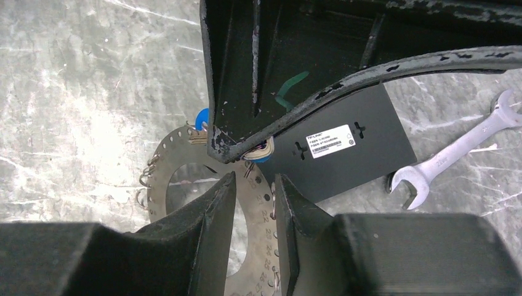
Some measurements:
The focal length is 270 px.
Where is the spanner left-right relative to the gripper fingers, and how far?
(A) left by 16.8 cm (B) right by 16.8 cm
B
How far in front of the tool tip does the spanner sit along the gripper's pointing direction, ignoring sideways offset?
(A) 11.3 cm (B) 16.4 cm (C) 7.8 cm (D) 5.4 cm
C
